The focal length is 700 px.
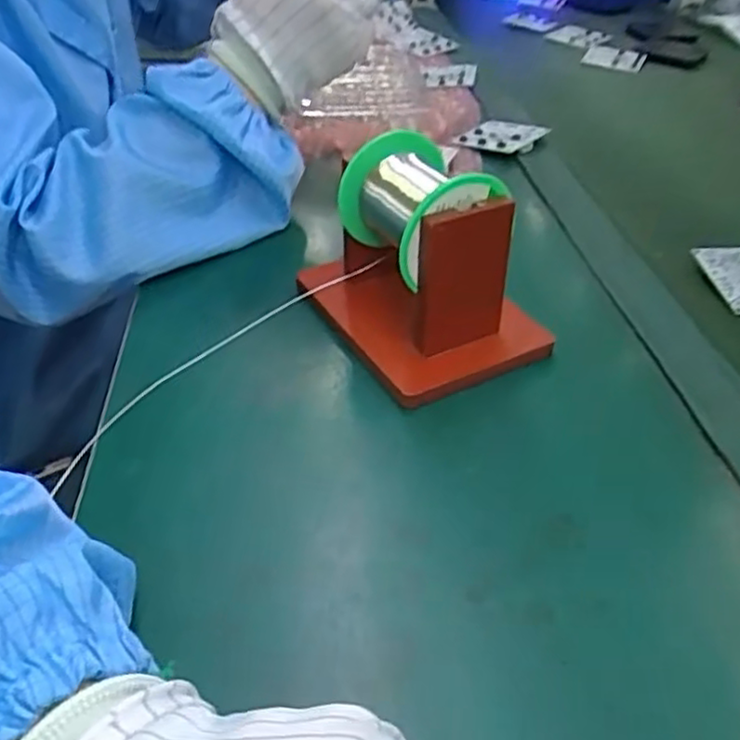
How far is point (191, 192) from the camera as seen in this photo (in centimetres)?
47.3

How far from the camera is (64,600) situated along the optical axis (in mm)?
202

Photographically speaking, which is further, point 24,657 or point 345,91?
point 345,91

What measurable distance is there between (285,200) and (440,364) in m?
0.20

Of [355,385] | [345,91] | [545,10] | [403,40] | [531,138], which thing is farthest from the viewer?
[545,10]

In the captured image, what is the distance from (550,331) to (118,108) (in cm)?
32.8

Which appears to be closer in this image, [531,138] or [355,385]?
[355,385]

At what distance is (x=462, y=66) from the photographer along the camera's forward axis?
0.83m

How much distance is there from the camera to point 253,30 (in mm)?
492

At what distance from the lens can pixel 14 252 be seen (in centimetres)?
42.7

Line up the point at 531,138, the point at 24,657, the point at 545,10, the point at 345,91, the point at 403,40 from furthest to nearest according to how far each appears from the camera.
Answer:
the point at 545,10 → the point at 403,40 → the point at 345,91 → the point at 531,138 → the point at 24,657

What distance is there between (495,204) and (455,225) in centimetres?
2.6

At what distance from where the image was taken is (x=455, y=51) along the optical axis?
0.88 meters

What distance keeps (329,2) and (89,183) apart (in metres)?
0.21

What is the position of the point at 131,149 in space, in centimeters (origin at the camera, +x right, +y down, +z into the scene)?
(-15.7, -14.5, 46.1)

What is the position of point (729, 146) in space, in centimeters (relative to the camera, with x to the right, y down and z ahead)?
(42.7, -26.6, 83.5)

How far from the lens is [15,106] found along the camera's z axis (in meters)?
0.46

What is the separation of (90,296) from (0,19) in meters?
0.23

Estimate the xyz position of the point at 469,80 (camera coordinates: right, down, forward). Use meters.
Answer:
(0.114, -0.334, 0.811)

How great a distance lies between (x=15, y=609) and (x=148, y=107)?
0.38 meters

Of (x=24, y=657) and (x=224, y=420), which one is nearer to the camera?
(x=24, y=657)

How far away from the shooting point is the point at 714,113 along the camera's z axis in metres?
0.85

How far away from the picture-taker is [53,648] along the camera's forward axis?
0.633ft
